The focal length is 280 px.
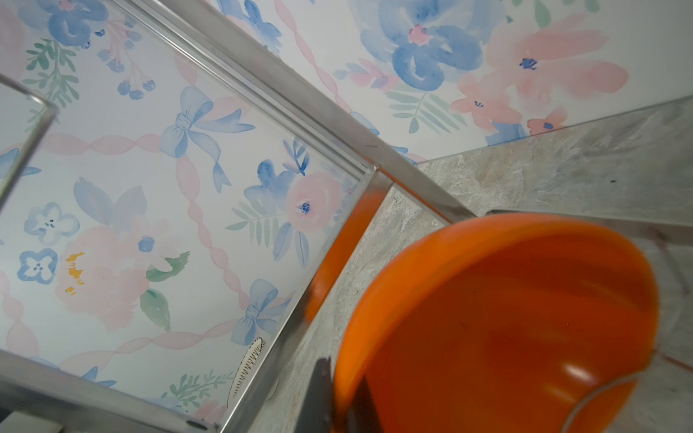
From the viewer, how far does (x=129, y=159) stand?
0.53 meters

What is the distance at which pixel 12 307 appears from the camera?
0.47 metres

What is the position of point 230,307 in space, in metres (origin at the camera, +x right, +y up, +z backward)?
(-0.256, -0.189, -0.604)

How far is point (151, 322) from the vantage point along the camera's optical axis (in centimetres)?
54.9

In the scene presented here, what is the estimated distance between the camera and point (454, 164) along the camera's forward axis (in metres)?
0.36

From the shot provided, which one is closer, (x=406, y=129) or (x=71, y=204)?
(x=406, y=129)

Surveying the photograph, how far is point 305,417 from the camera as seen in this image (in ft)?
0.22

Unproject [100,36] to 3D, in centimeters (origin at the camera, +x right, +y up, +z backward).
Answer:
(-46.7, 32.1, -51.0)

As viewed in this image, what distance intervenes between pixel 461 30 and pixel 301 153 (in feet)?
1.49

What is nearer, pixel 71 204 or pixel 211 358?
pixel 71 204

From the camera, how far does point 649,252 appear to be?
6.17 inches

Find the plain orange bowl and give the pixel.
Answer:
[497, 333]

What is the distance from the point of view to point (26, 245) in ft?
1.55

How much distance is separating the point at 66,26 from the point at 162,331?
1.871ft

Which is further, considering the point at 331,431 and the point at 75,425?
the point at 75,425

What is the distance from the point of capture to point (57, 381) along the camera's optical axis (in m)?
0.12

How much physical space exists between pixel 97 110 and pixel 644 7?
2.411 ft

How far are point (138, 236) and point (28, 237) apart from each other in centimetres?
16.7
